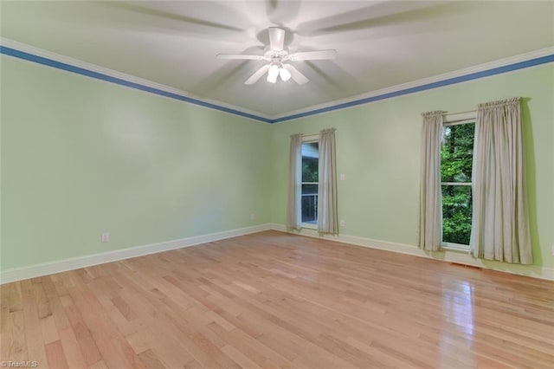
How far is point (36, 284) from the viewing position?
2549mm

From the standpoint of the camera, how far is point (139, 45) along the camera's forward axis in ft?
8.79

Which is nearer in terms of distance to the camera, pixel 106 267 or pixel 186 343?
pixel 186 343

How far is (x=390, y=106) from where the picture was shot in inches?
155

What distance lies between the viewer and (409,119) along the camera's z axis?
374cm

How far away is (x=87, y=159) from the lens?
3117 mm

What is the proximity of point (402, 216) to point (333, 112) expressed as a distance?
7.53 ft

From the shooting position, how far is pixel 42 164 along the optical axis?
2.80 meters

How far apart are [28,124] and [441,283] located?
5.05 m

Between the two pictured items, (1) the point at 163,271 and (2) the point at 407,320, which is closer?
(2) the point at 407,320

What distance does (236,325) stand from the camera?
6.09 feet

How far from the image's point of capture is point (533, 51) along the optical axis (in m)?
2.77

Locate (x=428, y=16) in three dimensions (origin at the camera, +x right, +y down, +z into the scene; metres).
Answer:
(1.41, -1.56, 2.20)

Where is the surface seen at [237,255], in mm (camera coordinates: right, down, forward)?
(-601, 1089, 3598)

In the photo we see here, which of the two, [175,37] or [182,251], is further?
[182,251]

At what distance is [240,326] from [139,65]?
3346 millimetres

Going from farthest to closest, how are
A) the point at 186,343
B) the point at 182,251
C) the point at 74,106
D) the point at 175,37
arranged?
1. the point at 182,251
2. the point at 74,106
3. the point at 175,37
4. the point at 186,343

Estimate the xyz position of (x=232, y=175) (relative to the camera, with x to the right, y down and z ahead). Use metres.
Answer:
(-0.92, -0.19, 4.88)

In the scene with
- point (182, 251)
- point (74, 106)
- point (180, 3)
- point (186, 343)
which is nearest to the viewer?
point (186, 343)

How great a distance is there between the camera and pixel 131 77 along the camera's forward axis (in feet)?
11.3

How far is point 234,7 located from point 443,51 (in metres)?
2.44

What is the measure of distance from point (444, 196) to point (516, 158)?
96 centimetres

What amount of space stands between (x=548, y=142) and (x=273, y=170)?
14.4ft
